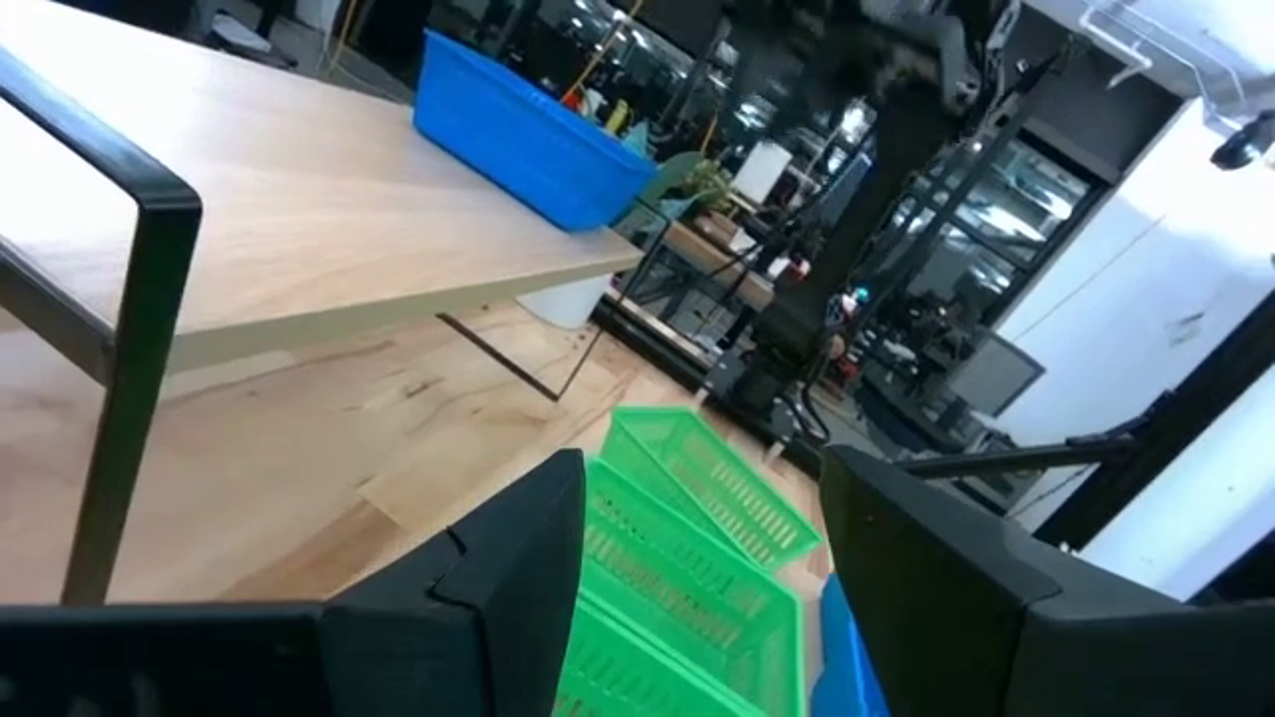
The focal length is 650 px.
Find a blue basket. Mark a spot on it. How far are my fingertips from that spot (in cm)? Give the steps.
Where the fingertips would meet: at (703, 477), depth ≈ 11.0 cm
Blue basket: at (489, 118), depth ≈ 39.8 cm
Forward = object depth − fingertip depth = 39.8 − 11.0 = 28.8 cm
Right of the fingertips ≈ -10.6 cm
Down from the fingertips ≈ -17.1 cm
Total distance = √(forward² + right² + down²) = √(28.8² + (-10.6)² + (-17.1)²) = 35.1 cm
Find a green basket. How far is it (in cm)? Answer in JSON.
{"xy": [666, 576], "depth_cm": 38.3}
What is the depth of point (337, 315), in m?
0.181
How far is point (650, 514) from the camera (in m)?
0.377
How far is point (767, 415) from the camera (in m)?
0.756
